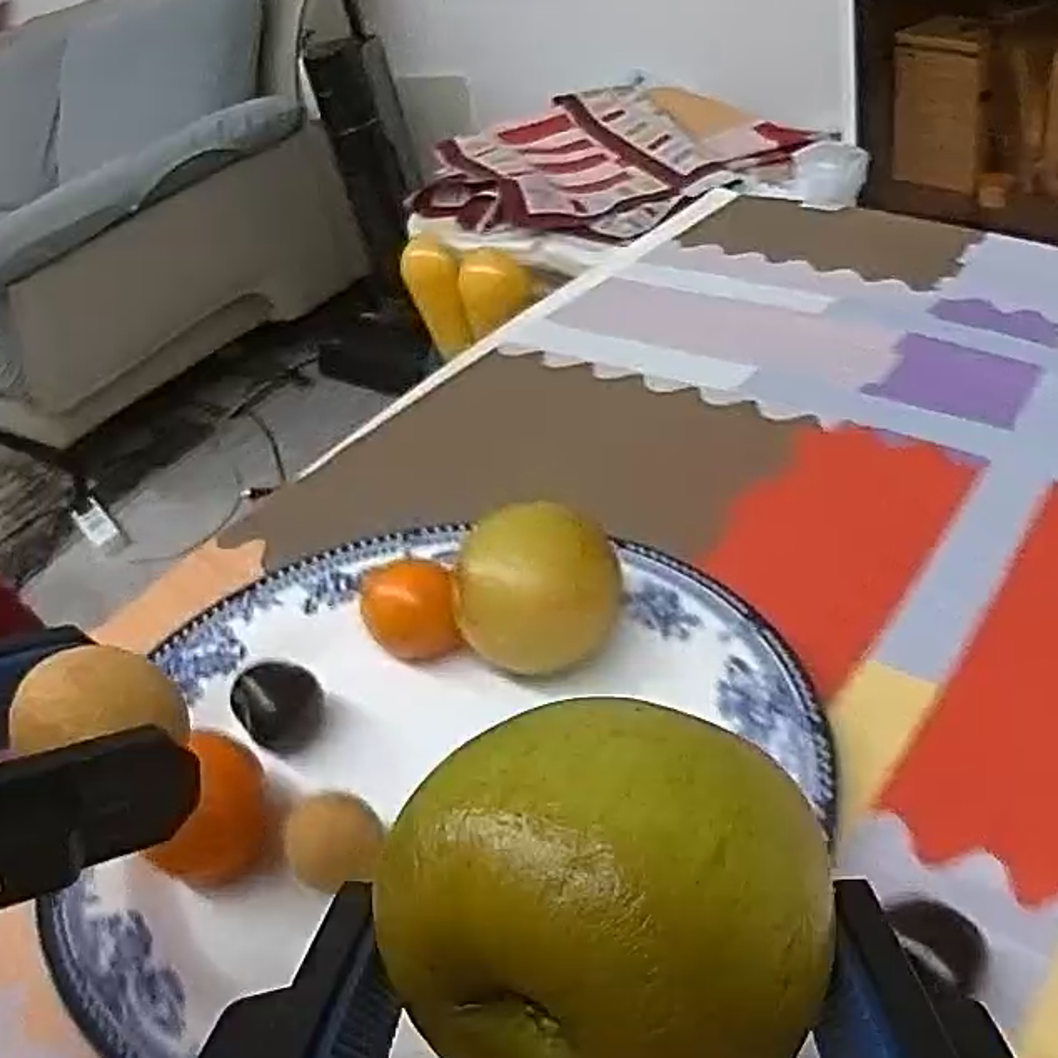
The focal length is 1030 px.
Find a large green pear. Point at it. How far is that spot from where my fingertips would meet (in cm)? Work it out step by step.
Where the fingertips would meet: at (612, 914), depth ≈ 12.9 cm
Large green pear: at (604, 916), depth ≈ 8.5 cm
Ahead = object depth − fingertip depth = 8.5 − 12.9 = -4.4 cm
Right of the fingertips ≈ -0.1 cm
Down from the fingertips ≈ -1.2 cm
Distance = √(ahead² + right² + down²) = √((-4.4)² + (-0.1)² + (-1.2)²) = 4.6 cm
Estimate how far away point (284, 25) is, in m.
1.76
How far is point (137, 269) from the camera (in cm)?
165.0
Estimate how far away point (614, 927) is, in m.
0.09
